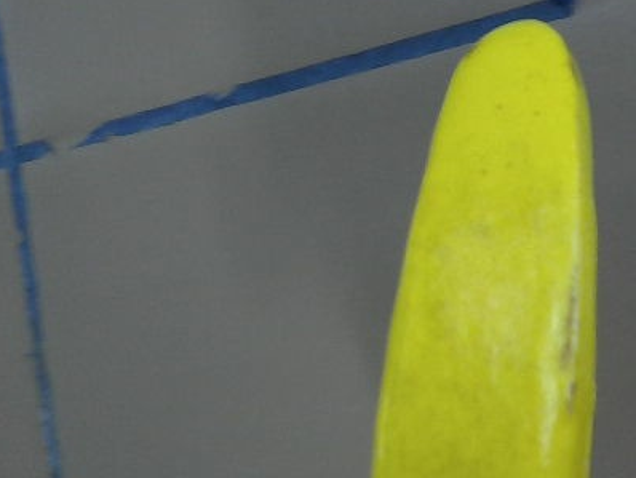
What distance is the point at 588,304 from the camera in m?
0.133

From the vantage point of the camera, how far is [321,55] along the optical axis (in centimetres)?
36.3

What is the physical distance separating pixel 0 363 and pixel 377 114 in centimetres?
25.1

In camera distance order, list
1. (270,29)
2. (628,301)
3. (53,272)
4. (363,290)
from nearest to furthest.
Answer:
(628,301) → (363,290) → (270,29) → (53,272)

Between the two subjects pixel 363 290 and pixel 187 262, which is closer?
pixel 363 290

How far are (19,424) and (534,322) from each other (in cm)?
36.3

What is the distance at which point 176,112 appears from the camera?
392 mm

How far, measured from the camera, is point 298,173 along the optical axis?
36.5cm

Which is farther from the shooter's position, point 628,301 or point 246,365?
point 246,365

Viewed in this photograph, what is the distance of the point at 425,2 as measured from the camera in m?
0.344

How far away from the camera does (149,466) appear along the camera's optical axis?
0.388 meters

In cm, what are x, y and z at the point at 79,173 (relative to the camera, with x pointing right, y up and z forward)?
(-12.7, 3.5, 41.3)

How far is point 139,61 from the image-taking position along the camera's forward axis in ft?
1.319

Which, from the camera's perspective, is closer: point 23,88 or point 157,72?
point 157,72

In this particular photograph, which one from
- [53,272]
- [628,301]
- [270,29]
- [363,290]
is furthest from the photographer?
[53,272]

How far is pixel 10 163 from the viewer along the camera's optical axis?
43.0 centimetres

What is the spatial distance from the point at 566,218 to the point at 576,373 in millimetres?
30

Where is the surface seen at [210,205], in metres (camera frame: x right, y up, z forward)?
(-0.054, 0.017, 0.382)

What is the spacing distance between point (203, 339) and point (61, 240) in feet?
0.330

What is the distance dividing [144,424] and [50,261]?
10.4 centimetres

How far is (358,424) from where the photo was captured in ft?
1.136

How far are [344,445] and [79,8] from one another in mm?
272

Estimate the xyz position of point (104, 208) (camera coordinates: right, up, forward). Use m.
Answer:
(-0.112, 0.016, 0.406)
